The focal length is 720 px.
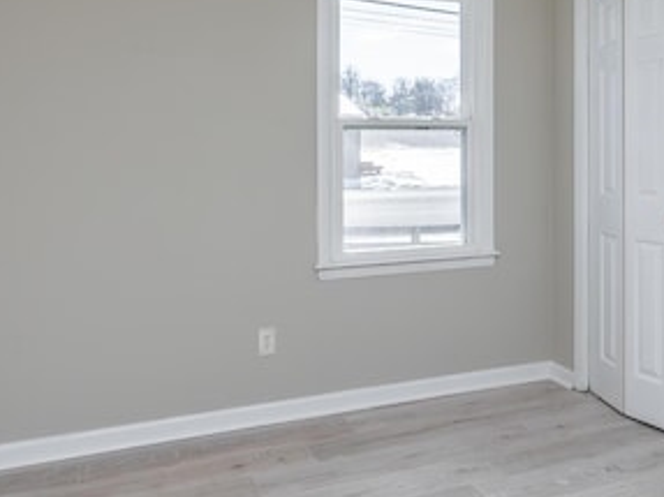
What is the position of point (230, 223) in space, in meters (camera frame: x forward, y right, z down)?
(3.40, -0.47, -0.13)

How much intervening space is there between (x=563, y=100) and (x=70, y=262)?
8.62 ft

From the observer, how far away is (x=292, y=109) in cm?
342

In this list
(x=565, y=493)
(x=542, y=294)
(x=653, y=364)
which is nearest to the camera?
(x=565, y=493)

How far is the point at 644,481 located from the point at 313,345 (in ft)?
5.19

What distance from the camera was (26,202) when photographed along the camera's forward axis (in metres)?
3.10

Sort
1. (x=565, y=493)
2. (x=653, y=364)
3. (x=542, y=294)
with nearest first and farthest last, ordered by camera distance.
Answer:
(x=565, y=493) < (x=653, y=364) < (x=542, y=294)

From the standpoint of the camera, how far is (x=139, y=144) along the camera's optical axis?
3205 millimetres

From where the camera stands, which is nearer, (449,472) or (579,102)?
(449,472)

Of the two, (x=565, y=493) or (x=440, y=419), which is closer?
(x=565, y=493)

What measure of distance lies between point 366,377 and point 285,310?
57 centimetres

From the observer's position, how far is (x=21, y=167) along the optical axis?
3.07 metres

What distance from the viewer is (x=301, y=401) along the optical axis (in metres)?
3.63

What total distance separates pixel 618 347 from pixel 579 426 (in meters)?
0.46

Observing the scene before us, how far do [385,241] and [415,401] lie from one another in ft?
2.74

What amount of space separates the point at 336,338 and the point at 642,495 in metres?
1.53

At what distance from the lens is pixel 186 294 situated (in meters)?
3.37

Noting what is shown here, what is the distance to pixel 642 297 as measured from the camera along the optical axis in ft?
11.3

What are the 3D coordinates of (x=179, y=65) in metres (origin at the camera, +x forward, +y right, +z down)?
(3.22, -0.68, -0.83)

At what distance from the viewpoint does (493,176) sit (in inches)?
151

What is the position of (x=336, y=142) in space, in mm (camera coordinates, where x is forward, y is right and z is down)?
(3536, 29, -535)

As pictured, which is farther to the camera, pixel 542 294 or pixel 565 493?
pixel 542 294

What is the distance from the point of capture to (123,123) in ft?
10.4
